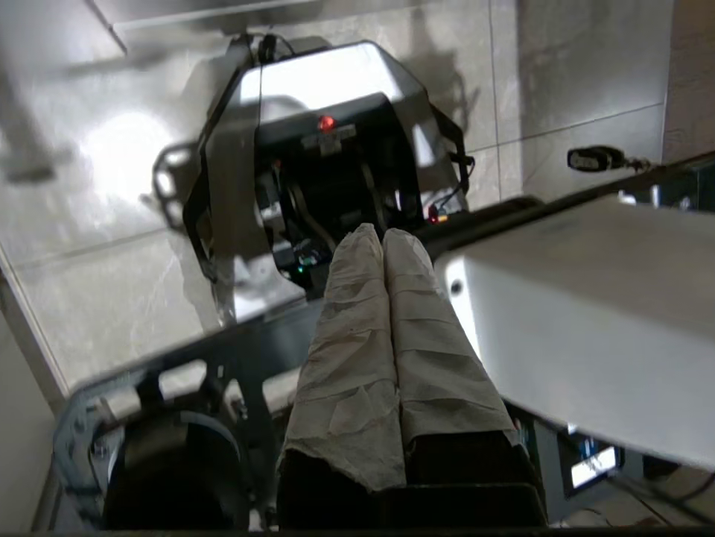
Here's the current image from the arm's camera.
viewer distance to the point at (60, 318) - 108.2cm
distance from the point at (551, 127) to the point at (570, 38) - 22.6cm
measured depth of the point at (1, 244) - 98.8cm
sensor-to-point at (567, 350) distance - 34.9cm
